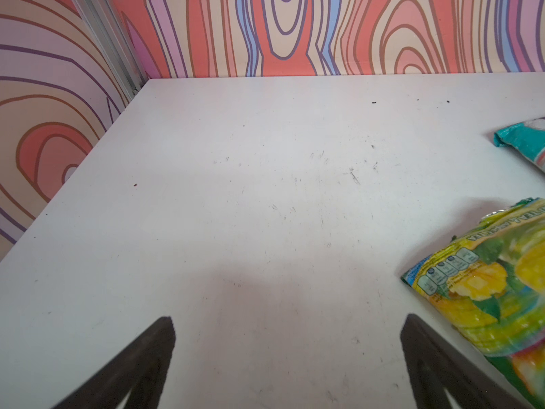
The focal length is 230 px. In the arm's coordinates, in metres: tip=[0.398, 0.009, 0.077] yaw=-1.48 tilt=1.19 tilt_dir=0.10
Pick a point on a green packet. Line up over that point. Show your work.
Green packet: at (516, 282)
Where the gripper would land: (285, 362)
Offset right in the image ≈ 0.135 m
Offset up in the image ≈ 0.028 m
Image right, in the arm's axes = (cos(yaw), sin(yaw)) = (cos(-1.48), sin(-1.48)) = (0.091, -0.996)
Image up, in the arm's axes = (-sin(yaw), cos(yaw)) = (0.996, 0.091)
Move = offset right × image right + offset up × image up = 0.135 × (0.091, -0.996) + 0.028 × (0.996, 0.091) = (0.040, -0.132) m
New position = tip + move = (0.398, 0.009) + (0.040, -0.132) = (0.438, -0.123) m
Distance to move = √(0.040² + (-0.132)²) = 0.138 m
Lined up to begin with (within 0.02 m)? 0.138 ≥ 0.02, so no
